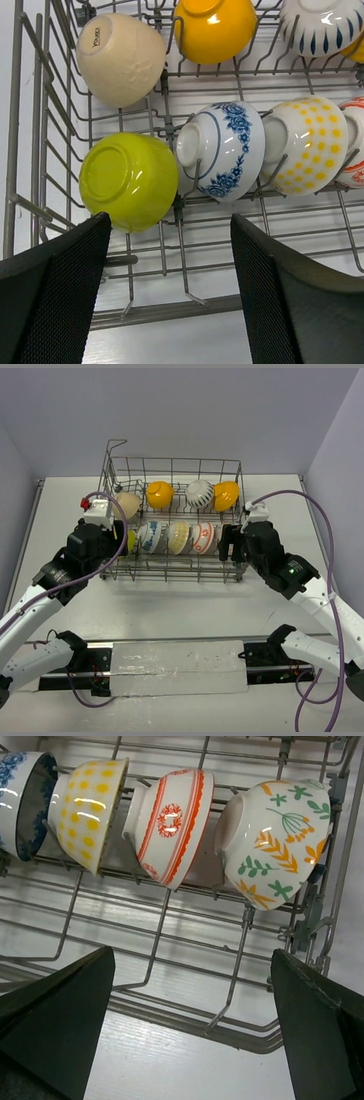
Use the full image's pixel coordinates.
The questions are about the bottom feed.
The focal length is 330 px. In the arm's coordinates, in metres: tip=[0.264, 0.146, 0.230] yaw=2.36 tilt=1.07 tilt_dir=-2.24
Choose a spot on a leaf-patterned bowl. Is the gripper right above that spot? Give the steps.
Leaf-patterned bowl: at (276, 840)
Where the gripper would land: (237, 967)
Offset right in the image ≈ 0.041 m
Offset up in the image ≈ 0.092 m
Image right, in the arm's axes = (cos(yaw), sin(yaw)) = (cos(2.36), sin(2.36)) = (-0.710, 0.704)
Image up, in the arm's axes = (-sin(yaw), cos(yaw)) = (-0.704, -0.710)
Move = offset right × image right + offset up × image up = 0.041 × (-0.710, 0.704) + 0.092 × (-0.704, -0.710) = (-0.094, -0.036) m
New position = tip + move = (0.264, 0.146) + (-0.094, -0.036) = (0.170, 0.110) m
Length of the move = √((-0.094)² + (-0.036)²) = 0.101 m
Lined up (within 0.02 m)? 0.101 ≥ 0.02, so no
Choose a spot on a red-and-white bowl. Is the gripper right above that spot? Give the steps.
Red-and-white bowl: at (171, 826)
Where the gripper would land: (237, 967)
Offset right in the image ≈ -0.040 m
Offset up in the image ≈ 0.110 m
Image right, in the arm's axes = (cos(yaw), sin(yaw)) = (cos(2.36), sin(2.36)) = (-0.710, 0.704)
Image up, in the arm's axes = (-sin(yaw), cos(yaw)) = (-0.704, -0.710)
Move = offset right × image right + offset up × image up = -0.040 × (-0.710, 0.704) + 0.110 × (-0.704, -0.710) = (-0.049, -0.106) m
New position = tip + move = (0.264, 0.146) + (-0.049, -0.106) = (0.215, 0.040) m
Length of the move = √((-0.049)² + (-0.106)²) = 0.117 m
Lined up (within 0.02 m)? 0.117 ≥ 0.02, so no
